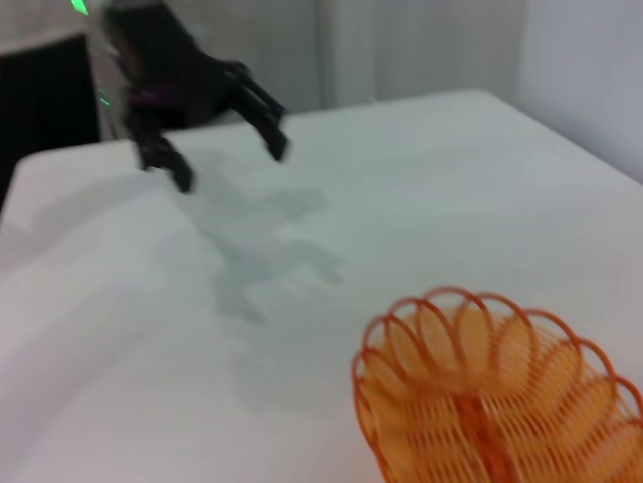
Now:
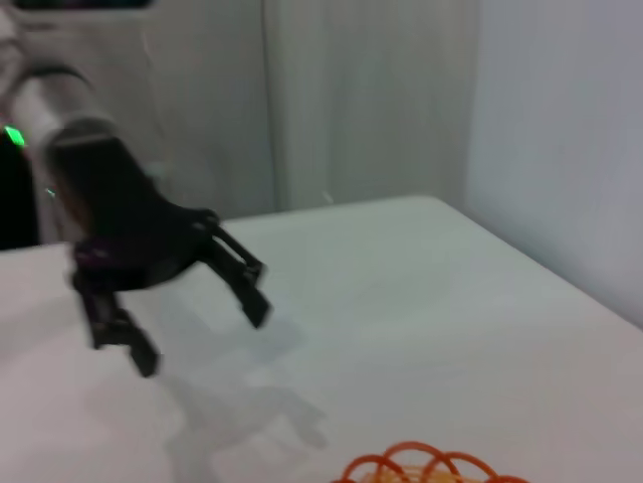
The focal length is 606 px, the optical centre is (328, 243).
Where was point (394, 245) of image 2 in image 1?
[439, 134]
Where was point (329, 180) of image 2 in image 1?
[374, 78]
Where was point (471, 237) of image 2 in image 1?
[515, 126]
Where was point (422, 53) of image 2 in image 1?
out of view
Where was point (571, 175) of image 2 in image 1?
[617, 59]
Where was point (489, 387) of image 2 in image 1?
[524, 256]
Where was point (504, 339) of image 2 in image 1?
[541, 216]
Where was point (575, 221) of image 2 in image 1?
[618, 106]
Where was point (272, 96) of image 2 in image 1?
out of view
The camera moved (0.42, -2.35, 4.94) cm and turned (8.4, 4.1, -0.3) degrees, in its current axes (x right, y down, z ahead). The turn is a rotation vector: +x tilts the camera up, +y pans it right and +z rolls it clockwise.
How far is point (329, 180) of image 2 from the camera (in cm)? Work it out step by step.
Same point in image 1: (374, 78)
Lens distortion: small
Corrected for the turn = (374, 78) rotated by (-8.4, -4.1, 0.3) degrees = (330, 171)
Shift in y = 171 - 180 = -9 px, too small to triangulate
Depth ≈ 138.0 cm
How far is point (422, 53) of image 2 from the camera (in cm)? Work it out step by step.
Same point in image 1: out of view, so can't triangulate
Depth ≈ 88.2 cm
